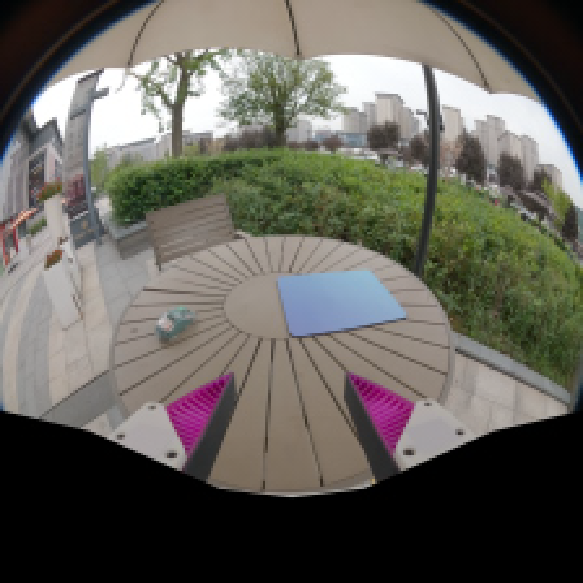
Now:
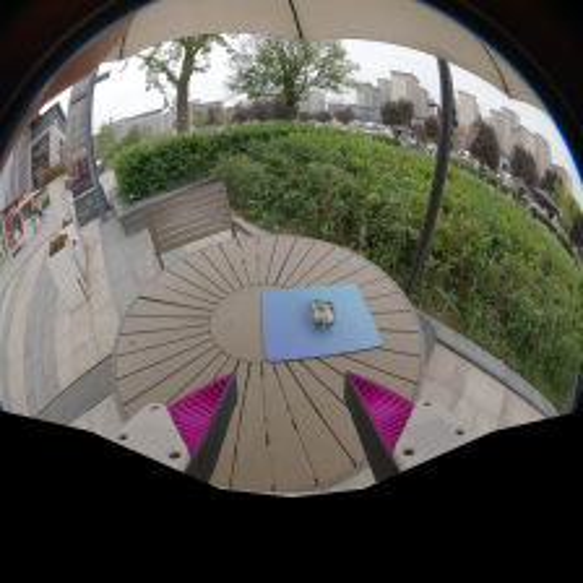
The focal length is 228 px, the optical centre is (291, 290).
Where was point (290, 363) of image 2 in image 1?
[318, 337]
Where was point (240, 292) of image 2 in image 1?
[253, 280]
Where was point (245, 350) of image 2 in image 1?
[266, 328]
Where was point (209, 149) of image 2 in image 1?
[204, 175]
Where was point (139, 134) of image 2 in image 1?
[131, 162]
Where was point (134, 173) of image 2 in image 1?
[130, 195]
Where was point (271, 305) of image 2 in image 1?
[289, 288]
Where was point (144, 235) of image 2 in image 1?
[139, 258]
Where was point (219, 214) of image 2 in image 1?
[221, 227]
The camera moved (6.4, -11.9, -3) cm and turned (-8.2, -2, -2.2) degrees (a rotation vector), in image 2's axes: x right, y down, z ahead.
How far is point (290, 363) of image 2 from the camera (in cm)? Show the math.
In image 1: (318, 337)
Lens distortion: small
Corrected for the turn = (318, 337) rotated by (8.2, 2, 2.2) degrees = (324, 305)
Parallax in y = 305 − 363 = -58 px
Pixels from centre = 305 − 290 = 15 px
Depth = (focal length × move down − pixels from centre × move ahead) / parallax = (228 × (-11.9) − 15 × (-3)) / (-58) = (-2713.2 − (-45)) / (-58) = -2668.2 / (-58) = 46.0 cm
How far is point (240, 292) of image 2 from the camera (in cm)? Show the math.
In image 1: (253, 280)
Lens distortion: small
Corrected for the turn = (253, 280) rotated by (8.2, 2, 2.2) degrees = (262, 246)
Parallax in y = 246 − 292 = -46 px
Pixels from centre = 246 − 290 = -44 px
Depth = (focal length × move down − pixels from centre × move ahead) / parallax = (228 × (-11.9) − (-44) × (-3)) / (-46) = (-2713.2 − 132) / (-46) = -2845.2 / (-46) = 61.9 cm
